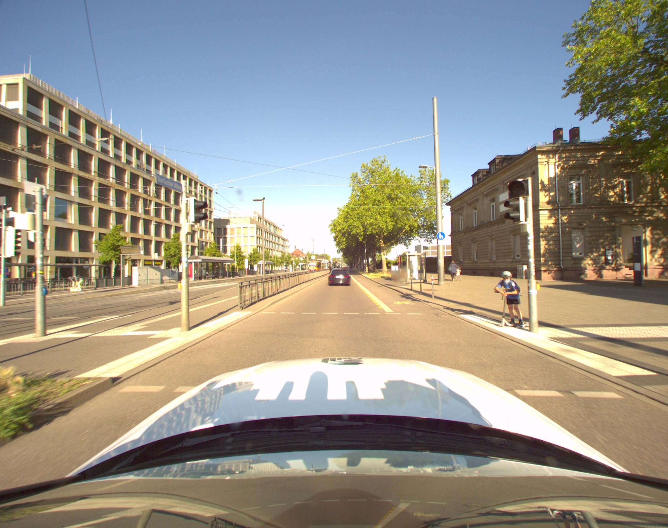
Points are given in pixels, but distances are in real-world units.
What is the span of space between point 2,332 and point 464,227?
115 feet

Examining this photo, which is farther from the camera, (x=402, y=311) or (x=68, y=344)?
(x=402, y=311)

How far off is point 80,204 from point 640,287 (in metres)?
56.4

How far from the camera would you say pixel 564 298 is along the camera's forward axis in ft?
33.9

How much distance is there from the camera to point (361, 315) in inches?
305

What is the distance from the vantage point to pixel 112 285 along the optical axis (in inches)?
820

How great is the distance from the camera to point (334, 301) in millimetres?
10944

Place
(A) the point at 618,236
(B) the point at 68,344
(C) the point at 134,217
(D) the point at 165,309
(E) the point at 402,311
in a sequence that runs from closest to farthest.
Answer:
(B) the point at 68,344 → (E) the point at 402,311 → (D) the point at 165,309 → (A) the point at 618,236 → (C) the point at 134,217

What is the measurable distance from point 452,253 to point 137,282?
35690mm

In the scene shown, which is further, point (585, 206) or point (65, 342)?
point (585, 206)

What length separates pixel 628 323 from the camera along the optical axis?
20.3 ft

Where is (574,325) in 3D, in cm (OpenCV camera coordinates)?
(580, 153, 616)

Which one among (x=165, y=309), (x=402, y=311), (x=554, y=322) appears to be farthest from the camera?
(x=165, y=309)

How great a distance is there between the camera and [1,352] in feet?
15.5

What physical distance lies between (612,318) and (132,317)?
1429cm

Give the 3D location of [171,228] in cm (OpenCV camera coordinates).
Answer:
(-3519, -710, 5265)

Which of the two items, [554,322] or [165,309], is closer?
[554,322]

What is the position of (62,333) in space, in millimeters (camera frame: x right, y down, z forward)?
(-6742, 1725, 6107)

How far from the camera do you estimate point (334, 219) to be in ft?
133

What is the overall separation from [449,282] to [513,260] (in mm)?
7339

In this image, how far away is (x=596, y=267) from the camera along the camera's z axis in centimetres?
1820

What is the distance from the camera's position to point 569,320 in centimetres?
671

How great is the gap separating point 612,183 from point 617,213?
2.27 meters
